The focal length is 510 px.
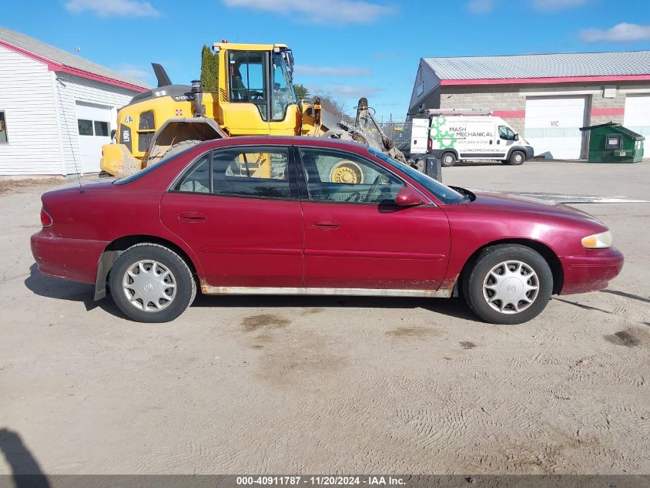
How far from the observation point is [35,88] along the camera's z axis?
17555 millimetres

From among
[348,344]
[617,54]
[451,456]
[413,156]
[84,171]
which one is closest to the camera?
[451,456]

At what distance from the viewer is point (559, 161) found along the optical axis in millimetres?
28588

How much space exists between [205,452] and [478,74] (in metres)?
32.2

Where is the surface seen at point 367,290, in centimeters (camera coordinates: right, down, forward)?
(36, 39, 430)

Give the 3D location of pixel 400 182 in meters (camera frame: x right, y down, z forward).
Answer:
(0.63, -0.52, 4.26)

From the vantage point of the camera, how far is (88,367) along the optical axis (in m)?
3.56

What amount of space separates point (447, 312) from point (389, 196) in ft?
3.99

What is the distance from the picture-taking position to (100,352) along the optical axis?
3790 mm

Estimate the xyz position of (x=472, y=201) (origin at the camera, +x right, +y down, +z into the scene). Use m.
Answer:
(1.30, -0.37, 4.47)

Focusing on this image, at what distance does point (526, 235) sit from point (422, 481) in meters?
2.36

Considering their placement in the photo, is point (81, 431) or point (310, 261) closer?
point (81, 431)

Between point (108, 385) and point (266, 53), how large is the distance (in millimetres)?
8085

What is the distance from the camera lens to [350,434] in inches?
109

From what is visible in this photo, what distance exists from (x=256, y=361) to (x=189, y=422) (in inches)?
31.7

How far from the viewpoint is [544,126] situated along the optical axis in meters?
30.0

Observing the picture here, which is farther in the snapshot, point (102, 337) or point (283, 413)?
point (102, 337)

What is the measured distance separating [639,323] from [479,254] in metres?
1.51

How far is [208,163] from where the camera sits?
14.3ft

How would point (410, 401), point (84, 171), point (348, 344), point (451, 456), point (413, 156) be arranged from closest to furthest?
point (451, 456) → point (410, 401) → point (348, 344) → point (413, 156) → point (84, 171)

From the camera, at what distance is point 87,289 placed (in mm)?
5369

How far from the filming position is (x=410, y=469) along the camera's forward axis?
250 centimetres

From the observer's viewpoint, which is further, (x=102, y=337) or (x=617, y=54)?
(x=617, y=54)
